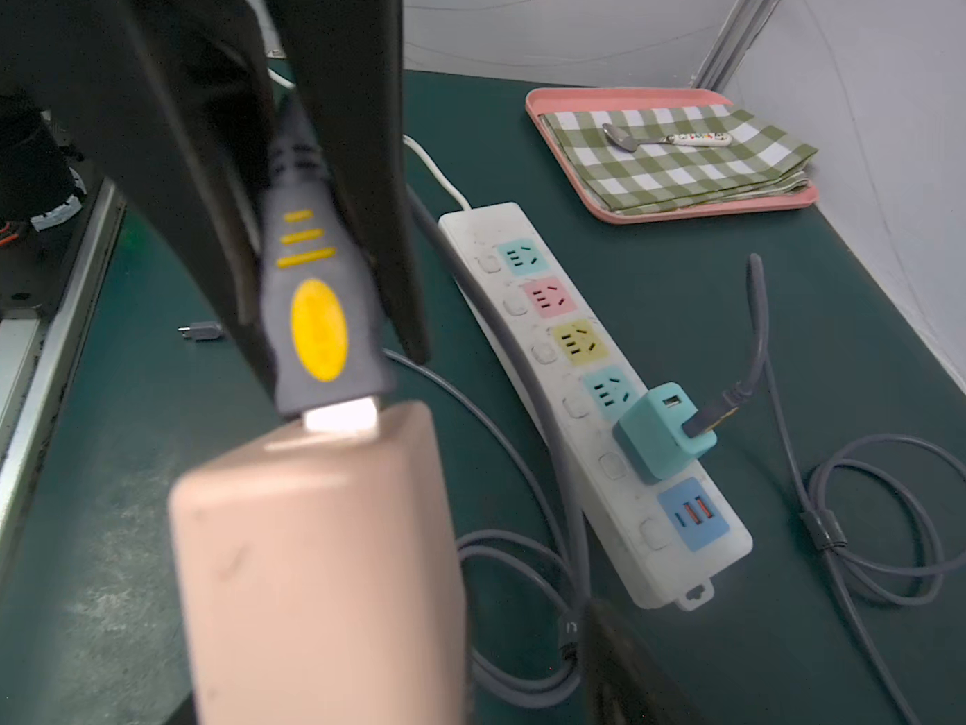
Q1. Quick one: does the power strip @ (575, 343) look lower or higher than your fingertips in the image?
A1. higher

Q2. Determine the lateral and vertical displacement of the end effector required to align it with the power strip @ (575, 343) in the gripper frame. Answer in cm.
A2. right 10.5 cm / down 5.2 cm

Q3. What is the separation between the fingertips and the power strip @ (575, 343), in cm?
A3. 28.1 cm

